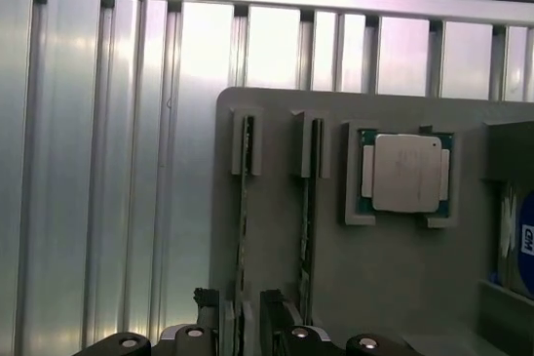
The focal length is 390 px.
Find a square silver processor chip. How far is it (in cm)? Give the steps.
Position in the image: (407, 159)
Edges: (405, 212), (407, 135)
Span in pixels = √((407 − 405)² + (212 − 135)²) = 77 px
Actual span ≈ 4.3 cm
Depth = focal length × actual span ÷ span in pixels = 390 × 4.3 ÷ 77 = 21.8 cm
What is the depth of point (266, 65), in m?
0.230
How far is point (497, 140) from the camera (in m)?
0.218
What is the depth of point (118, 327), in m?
0.227
